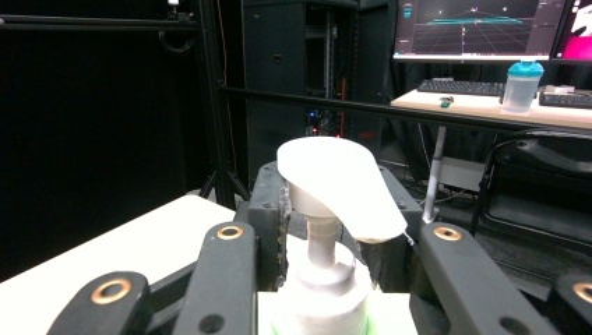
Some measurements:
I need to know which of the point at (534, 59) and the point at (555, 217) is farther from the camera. The point at (534, 59)
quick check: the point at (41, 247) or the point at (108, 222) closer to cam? The point at (41, 247)
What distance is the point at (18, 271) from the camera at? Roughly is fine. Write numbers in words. One hundred nine centimetres
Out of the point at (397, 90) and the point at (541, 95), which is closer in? The point at (541, 95)
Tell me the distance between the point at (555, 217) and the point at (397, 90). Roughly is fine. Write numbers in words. One hundred eleven centimetres
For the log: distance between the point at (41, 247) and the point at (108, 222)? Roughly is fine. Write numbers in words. Twenty-five centimetres
